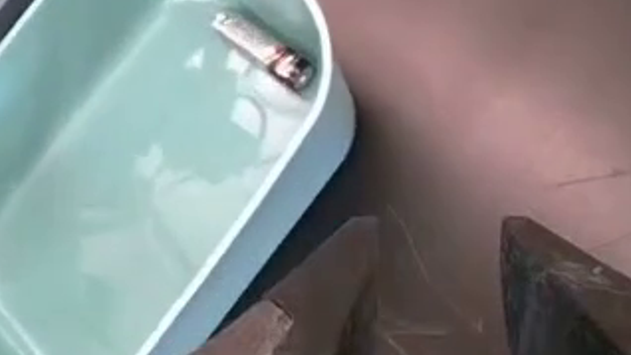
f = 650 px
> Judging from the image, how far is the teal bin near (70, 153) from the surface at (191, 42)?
7.6 centimeters
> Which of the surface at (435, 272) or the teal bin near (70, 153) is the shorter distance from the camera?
the surface at (435, 272)
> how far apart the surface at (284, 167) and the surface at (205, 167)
10.1 centimeters
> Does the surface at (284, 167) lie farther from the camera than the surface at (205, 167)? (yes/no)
no
